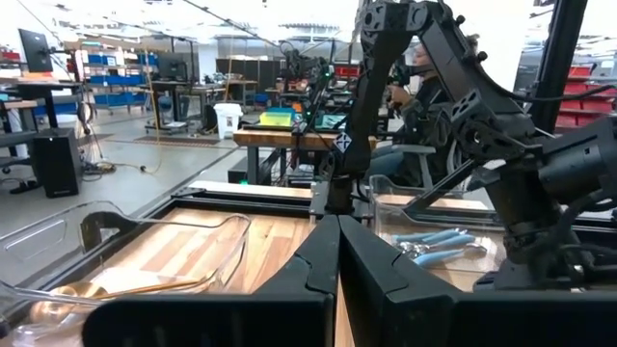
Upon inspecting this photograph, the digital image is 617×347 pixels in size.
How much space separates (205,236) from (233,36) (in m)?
5.221

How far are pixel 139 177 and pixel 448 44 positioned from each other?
3.672 m

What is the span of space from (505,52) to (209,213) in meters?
5.150

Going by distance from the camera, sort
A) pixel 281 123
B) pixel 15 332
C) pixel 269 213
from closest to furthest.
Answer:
pixel 15 332
pixel 269 213
pixel 281 123

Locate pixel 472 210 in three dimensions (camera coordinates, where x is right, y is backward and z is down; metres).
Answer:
(0.343, -0.655, 0.073)

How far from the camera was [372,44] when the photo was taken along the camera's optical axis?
48.8 cm

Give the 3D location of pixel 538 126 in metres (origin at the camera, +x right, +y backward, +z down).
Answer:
(0.415, -0.563, -0.090)

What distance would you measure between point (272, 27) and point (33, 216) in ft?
13.217

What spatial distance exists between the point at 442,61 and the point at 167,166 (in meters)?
3.945

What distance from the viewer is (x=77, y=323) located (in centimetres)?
35.4

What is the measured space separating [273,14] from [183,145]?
2496 mm

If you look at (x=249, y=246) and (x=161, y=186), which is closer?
(x=249, y=246)

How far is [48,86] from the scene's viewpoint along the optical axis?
3281 mm

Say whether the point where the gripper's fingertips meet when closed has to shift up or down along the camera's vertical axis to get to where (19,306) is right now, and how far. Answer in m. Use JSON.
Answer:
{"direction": "down", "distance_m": 0.124}

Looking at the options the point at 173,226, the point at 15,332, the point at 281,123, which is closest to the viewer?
the point at 15,332

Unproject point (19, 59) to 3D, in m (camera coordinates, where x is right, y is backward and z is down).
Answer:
(-3.134, -3.334, -1.258)

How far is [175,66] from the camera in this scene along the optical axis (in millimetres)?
5000

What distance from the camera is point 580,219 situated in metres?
0.658

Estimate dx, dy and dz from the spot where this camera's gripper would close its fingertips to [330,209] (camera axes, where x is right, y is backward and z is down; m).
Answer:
(0.032, -0.553, 0.052)

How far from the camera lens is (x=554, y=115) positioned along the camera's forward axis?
55.3 cm

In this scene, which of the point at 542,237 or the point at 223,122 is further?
the point at 223,122

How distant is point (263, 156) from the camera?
2.113 meters

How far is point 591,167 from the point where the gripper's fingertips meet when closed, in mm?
276

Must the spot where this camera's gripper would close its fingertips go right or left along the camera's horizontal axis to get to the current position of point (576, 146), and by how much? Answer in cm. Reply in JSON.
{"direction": "right", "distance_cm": 22.8}

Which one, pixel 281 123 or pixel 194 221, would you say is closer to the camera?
pixel 194 221

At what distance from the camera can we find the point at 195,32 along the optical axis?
16.387 feet

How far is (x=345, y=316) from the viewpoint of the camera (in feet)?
1.291
